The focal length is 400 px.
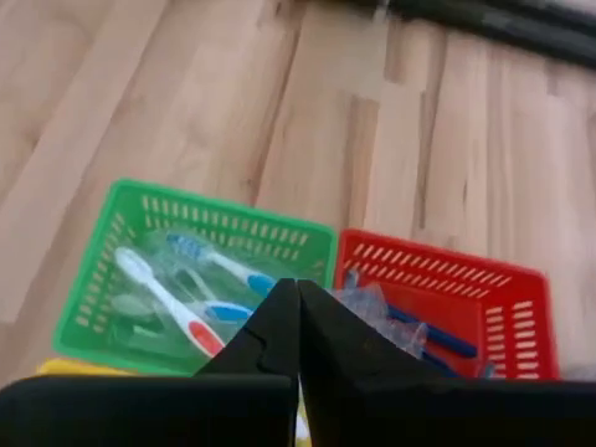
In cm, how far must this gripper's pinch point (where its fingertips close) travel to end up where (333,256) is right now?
15.6

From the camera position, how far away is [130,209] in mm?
268

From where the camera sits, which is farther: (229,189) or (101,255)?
(229,189)

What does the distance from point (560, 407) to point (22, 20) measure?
46.7 centimetres

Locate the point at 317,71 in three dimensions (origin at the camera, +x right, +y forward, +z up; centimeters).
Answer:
(1.8, 40.2, 15.0)

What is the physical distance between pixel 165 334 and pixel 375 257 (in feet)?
0.522

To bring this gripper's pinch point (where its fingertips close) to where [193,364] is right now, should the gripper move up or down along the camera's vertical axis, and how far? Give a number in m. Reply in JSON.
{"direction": "down", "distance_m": 0.075}

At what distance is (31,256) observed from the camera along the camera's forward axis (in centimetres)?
27.4

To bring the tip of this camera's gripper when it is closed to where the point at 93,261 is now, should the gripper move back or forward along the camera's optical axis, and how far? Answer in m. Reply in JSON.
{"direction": "forward", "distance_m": 0.124}

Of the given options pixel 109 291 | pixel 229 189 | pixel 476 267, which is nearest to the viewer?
pixel 109 291

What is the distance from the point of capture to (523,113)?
0.441 meters

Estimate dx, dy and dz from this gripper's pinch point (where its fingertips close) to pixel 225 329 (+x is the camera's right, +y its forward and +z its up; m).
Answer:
(-0.044, 0.123, -0.043)

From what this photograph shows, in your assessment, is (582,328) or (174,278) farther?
(582,328)

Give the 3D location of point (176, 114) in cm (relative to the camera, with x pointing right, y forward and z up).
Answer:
(-10.7, 34.7, 9.6)

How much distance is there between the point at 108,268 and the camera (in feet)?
0.836

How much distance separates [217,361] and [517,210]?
391 millimetres

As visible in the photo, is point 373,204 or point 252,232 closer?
point 252,232

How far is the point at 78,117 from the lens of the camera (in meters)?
0.326

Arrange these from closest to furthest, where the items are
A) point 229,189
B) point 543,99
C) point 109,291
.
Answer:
point 109,291 < point 229,189 < point 543,99

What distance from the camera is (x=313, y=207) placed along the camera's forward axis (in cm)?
34.1

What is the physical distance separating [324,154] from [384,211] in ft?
0.239

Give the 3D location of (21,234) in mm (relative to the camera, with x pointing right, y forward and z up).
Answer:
(-204, 279, -8)

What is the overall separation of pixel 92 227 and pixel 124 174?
0.051m

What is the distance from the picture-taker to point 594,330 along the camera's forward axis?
356 mm

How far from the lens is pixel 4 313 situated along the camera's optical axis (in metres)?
0.256

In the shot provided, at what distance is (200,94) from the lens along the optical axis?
361 millimetres

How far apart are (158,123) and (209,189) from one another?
7.7 centimetres
